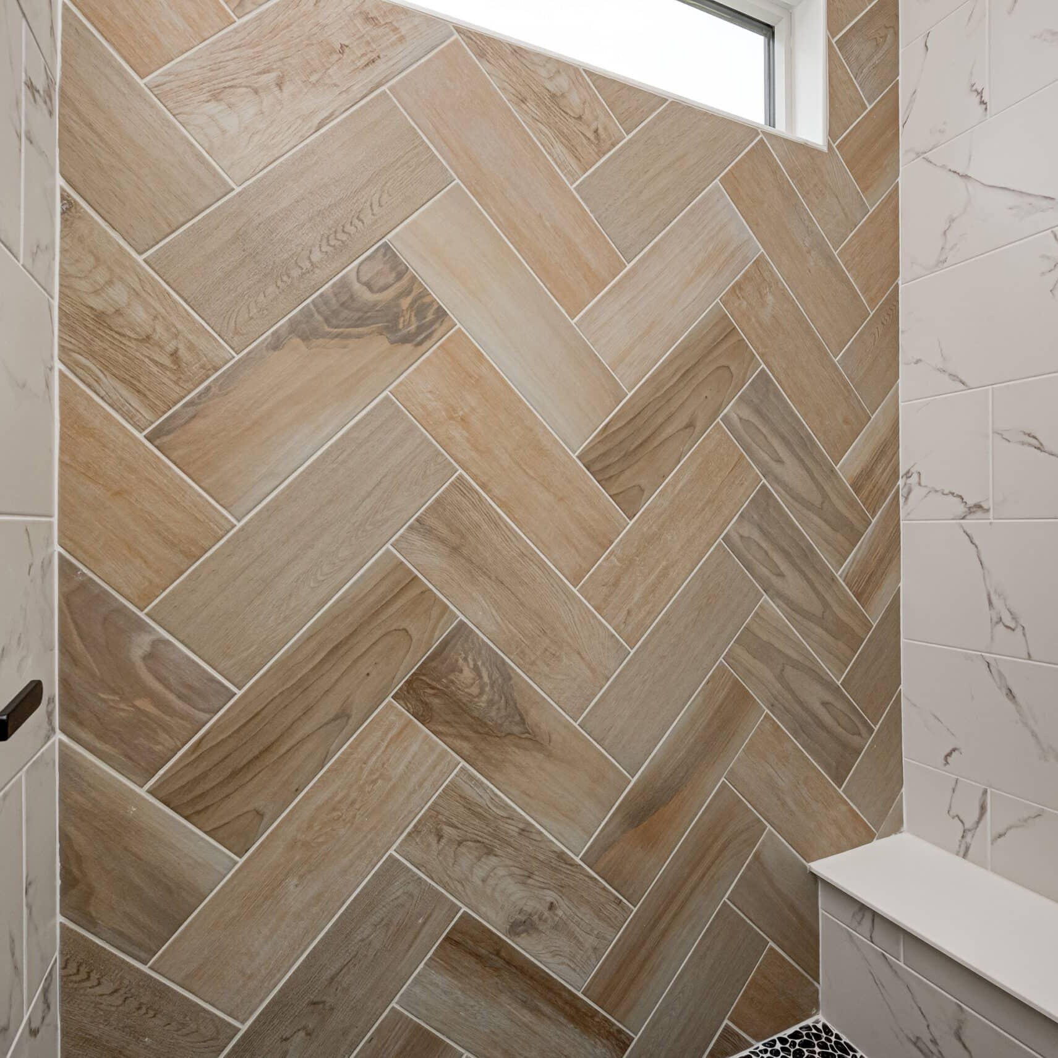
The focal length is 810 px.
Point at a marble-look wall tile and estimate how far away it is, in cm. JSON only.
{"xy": [41, 867], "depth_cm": 97.2}
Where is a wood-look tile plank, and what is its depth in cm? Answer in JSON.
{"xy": [308, 867], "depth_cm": 116.7}
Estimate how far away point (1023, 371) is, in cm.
150.1
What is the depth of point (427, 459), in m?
1.254
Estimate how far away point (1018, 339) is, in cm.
151.0
